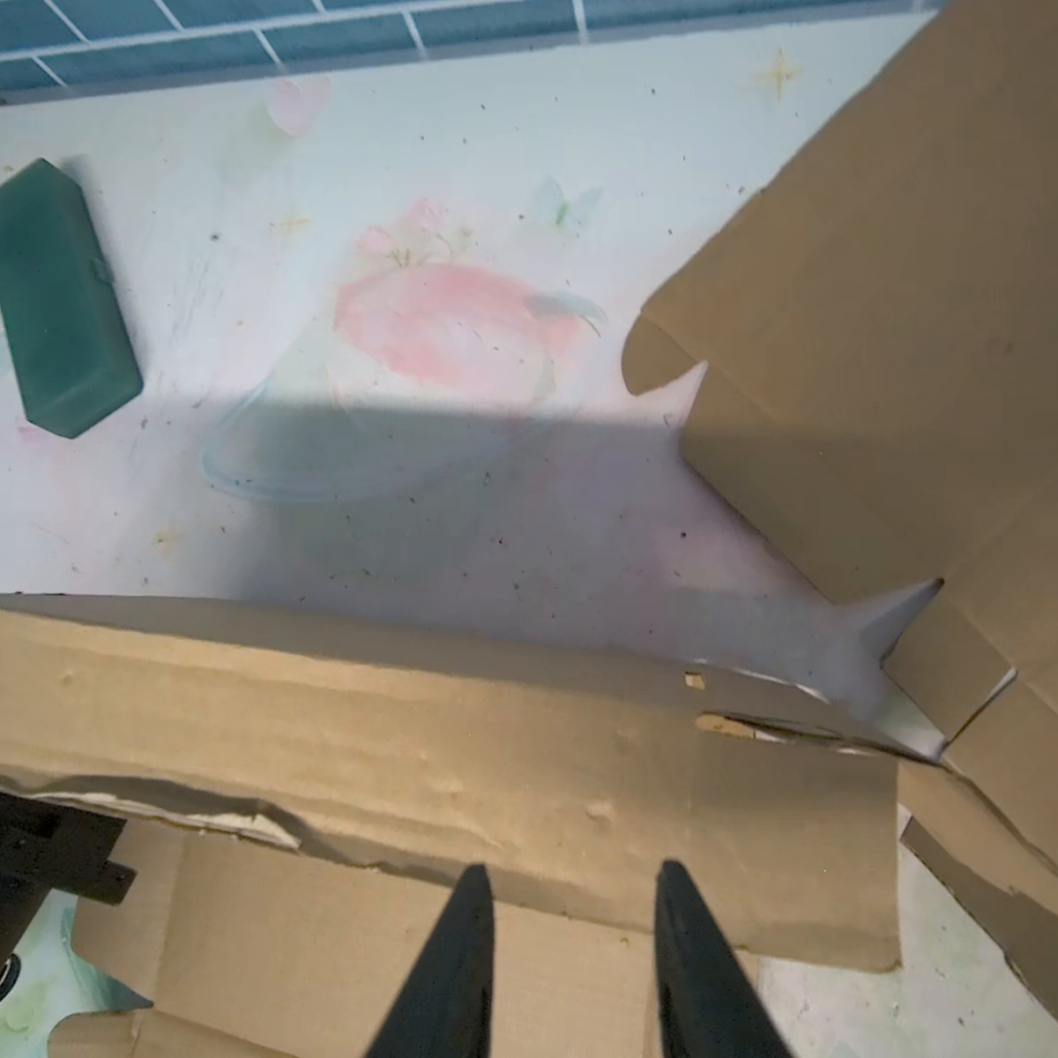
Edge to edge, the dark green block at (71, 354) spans 7.6 centimetres.
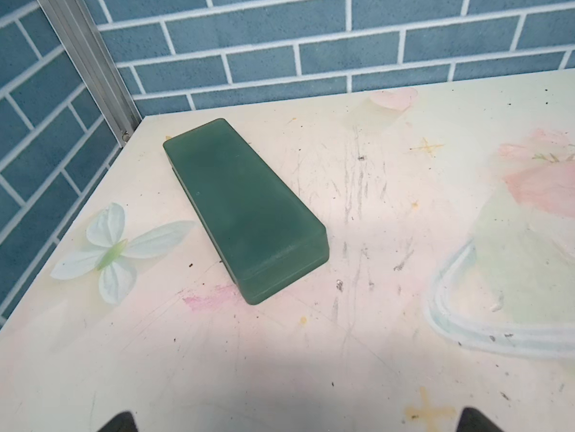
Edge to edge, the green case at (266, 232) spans 6.8 centimetres.
